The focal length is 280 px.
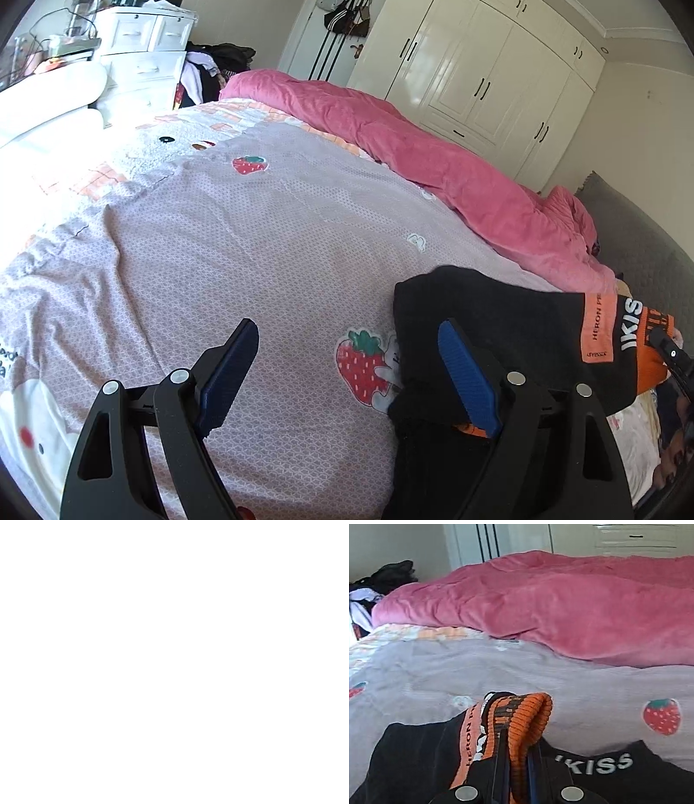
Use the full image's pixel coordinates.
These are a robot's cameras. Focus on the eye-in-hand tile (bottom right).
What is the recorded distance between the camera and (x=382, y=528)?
218.0 cm

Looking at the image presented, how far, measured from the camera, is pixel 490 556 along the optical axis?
3305 millimetres

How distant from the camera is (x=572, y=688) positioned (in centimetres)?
45.6

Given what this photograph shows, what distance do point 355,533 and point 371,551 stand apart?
0.248m

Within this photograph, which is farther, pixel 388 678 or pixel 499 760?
pixel 388 678

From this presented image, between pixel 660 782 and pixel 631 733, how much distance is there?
94 millimetres

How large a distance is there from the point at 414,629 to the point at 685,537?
2.505m

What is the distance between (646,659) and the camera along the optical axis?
0.461 metres

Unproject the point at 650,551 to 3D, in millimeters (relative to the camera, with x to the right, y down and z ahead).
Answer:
(1206, -1051, 2289)

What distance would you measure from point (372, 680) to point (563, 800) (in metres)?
0.604

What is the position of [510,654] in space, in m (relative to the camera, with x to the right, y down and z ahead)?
(-0.023, -0.020, 0.578)

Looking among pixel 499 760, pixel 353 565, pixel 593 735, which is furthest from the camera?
pixel 353 565

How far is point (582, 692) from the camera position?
44.3 centimetres

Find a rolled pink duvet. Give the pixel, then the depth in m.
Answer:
[612, 610], 0.516 m

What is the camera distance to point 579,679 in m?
0.475

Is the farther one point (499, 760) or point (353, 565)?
point (353, 565)

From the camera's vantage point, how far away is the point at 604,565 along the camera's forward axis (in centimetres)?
117.6

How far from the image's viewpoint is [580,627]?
548 millimetres
